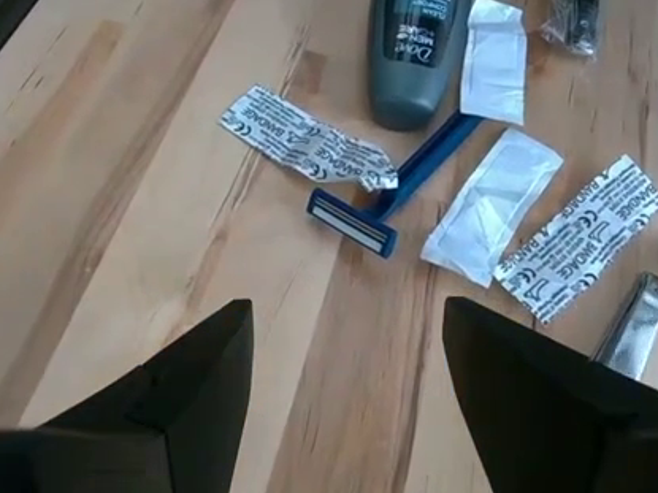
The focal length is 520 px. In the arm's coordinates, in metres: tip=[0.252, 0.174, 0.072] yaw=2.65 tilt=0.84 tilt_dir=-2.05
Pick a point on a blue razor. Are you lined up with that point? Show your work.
Blue razor: pixel (355, 222)
Where the gripper would land if lowered vertically: (340, 389)
Gap right in the picture ≈ 0.006 m
Gap up in the picture ≈ 0.058 m
Picture right, in the arm's axes = (cos(yaw), sin(yaw)) = (cos(2.65), sin(2.65)) = (-0.882, 0.472)
Picture up, in the arm's axes = (-sin(yaw), cos(yaw)) = (-0.472, -0.882)
Move = gap right × picture right + gap up × picture up = 0.006 × (-0.882, 0.472) + 0.058 × (-0.472, -0.882) = (-0.033, -0.048) m
New position = tip + move = (0.252, 0.174) + (-0.033, -0.048) = (0.219, 0.126) m
Length of the move = √((-0.033)² + (-0.048)²) = 0.058 m
Lined up (within 0.02 m)? 0.058 ≥ 0.02, so no
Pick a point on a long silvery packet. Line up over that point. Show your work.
Long silvery packet: pixel (511, 178)
Where the gripper would land if lowered vertically: (340, 389)
Gap right in the picture ≈ 0.075 m
Gap up in the picture ≈ 0.088 m
Picture right, in the arm's axes = (cos(yaw), sin(yaw)) = (cos(2.65), sin(2.65)) = (-0.882, 0.472)
Picture up, in the arm's axes = (-sin(yaw), cos(yaw)) = (-0.472, -0.882)
Move = gap right × picture right + gap up × picture up = 0.075 × (-0.882, 0.472) + 0.088 × (-0.472, -0.882) = (-0.108, -0.042) m
New position = tip + move = (0.252, 0.174) + (-0.108, -0.042) = (0.144, 0.132) m
Length of the move = √((-0.108)² + (-0.042)²) = 0.116 m
Lined up before the move (within 0.02 m)? 0.116 ≥ 0.02, so no
